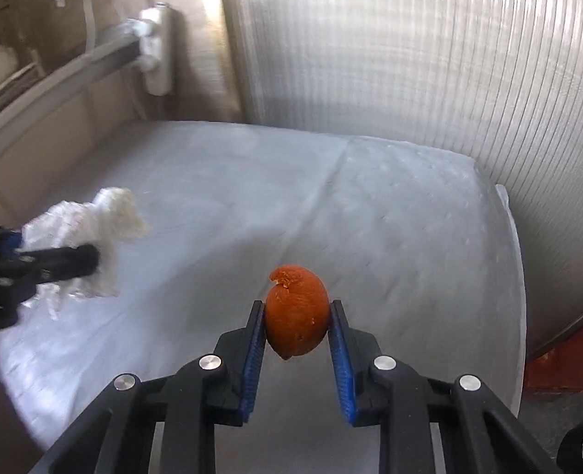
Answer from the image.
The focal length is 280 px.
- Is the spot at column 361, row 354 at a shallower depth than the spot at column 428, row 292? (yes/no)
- yes
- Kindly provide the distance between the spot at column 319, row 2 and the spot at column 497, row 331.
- about 360 millimetres
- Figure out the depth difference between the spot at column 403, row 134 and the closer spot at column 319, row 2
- about 91 millimetres
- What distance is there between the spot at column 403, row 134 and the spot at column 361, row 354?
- about 327 millimetres
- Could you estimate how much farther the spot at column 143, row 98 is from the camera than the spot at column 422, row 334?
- about 276 millimetres
